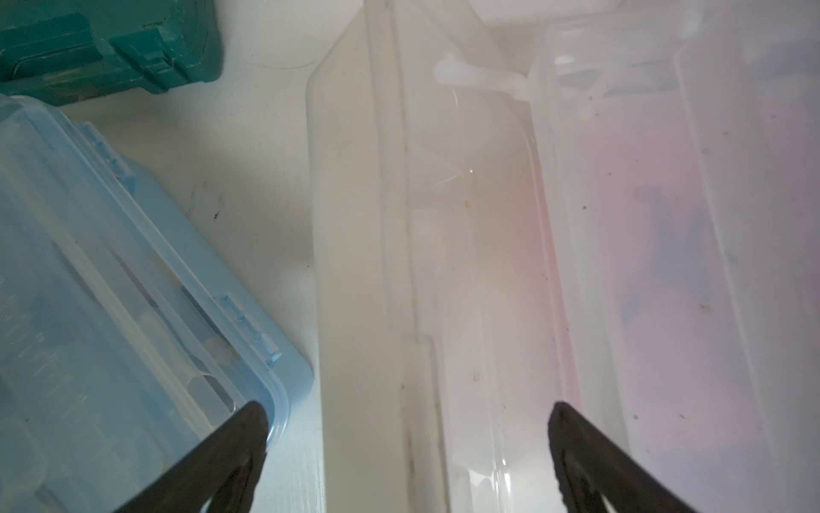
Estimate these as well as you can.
Q: I'm aiming for the dark green case near (111, 39): left or right from here? Reply in plain English.
A: Left, as far as I can tell.
Q: How far does the hand need to go straight ahead to be even with the dark green case near (111, 39)? Reply in plain English.
A: I'd say 0.194 metres.
